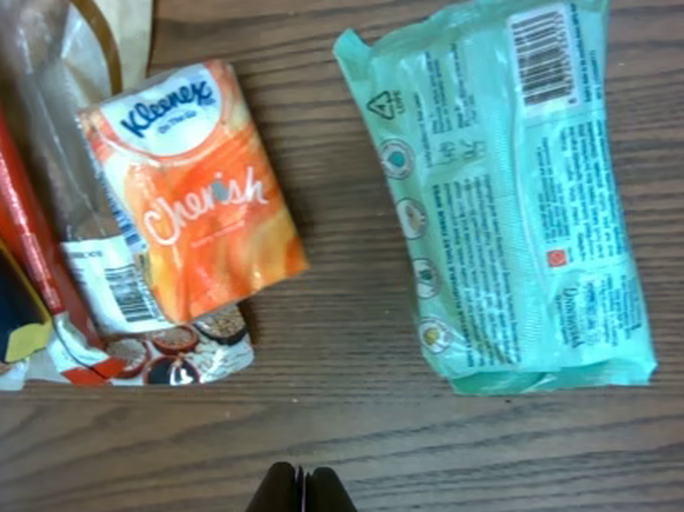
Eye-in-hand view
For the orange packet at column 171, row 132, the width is 0.05 meters.
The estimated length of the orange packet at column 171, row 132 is 0.07 meters.
